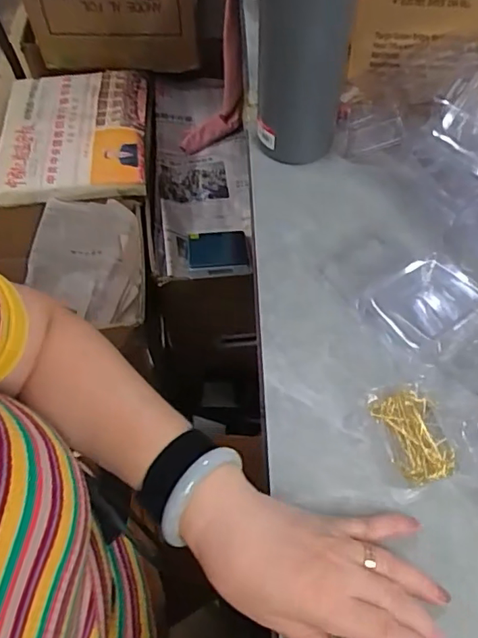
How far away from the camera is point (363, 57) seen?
561 millimetres

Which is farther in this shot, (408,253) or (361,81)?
(361,81)

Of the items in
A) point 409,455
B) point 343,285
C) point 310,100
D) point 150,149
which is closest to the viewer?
point 409,455

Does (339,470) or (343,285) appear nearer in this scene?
(339,470)

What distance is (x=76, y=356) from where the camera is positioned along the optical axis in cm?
38.6

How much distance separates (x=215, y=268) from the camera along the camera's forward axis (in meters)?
0.899

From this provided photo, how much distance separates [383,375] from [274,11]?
32.6 centimetres

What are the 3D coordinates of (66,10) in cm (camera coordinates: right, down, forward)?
(-34.4, -61.6, 106.8)

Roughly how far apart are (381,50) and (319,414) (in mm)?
395

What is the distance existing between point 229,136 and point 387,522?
37.41 inches

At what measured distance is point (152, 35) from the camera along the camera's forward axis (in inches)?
42.83

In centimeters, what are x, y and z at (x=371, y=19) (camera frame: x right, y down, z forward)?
(13.4, -30.2, 52.6)

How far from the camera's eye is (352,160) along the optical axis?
561 mm

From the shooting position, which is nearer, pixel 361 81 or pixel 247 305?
pixel 361 81

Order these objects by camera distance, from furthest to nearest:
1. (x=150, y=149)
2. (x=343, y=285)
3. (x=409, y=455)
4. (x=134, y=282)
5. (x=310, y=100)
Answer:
(x=134, y=282), (x=150, y=149), (x=310, y=100), (x=343, y=285), (x=409, y=455)

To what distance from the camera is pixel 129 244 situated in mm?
1109

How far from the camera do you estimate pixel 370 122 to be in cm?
50.3

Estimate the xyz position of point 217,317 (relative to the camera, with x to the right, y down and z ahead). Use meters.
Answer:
(-0.042, -0.004, 1.030)

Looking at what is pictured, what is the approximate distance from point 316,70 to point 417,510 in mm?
404

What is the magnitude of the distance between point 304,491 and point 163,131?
3.096 feet

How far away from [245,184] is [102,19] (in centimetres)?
43.6

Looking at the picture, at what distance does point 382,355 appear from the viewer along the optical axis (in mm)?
434

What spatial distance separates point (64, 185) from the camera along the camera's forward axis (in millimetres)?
973
